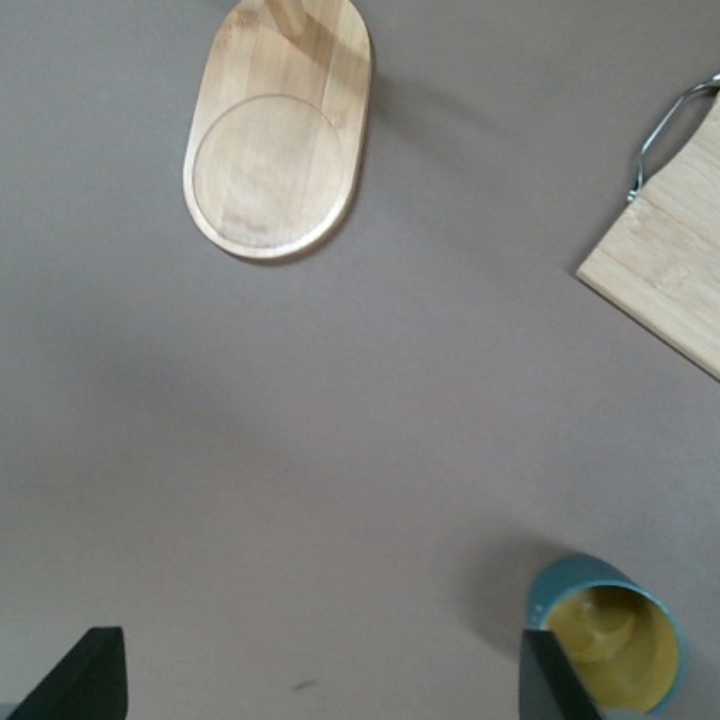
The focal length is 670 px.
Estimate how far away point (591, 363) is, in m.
0.47
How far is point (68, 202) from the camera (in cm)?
55.0
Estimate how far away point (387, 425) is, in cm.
49.6
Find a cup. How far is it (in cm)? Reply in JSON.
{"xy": [618, 632], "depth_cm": 45.7}
